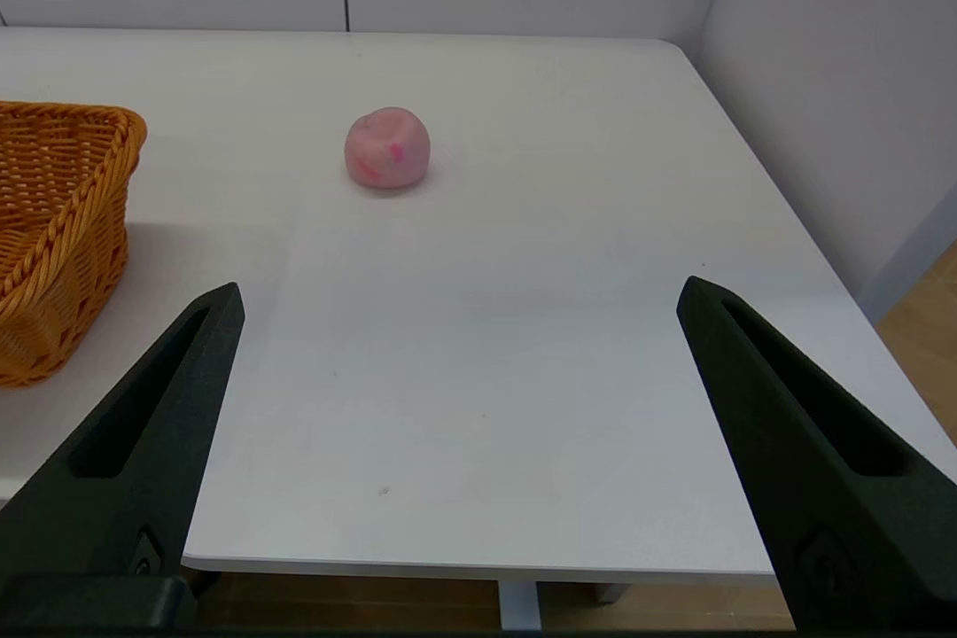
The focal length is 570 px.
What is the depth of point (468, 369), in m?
0.295
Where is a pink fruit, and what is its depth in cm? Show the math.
Location: (388, 138)
Edge pixels: (345, 147), (430, 147)
Apparent span = 430 - 345 = 85 px
Physical span ≈ 6.0 cm
Distance = focal length × physical span / apparent span = 570 × 6.0 / 85 = 40.2 cm
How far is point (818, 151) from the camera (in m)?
0.412
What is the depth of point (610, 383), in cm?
28.8
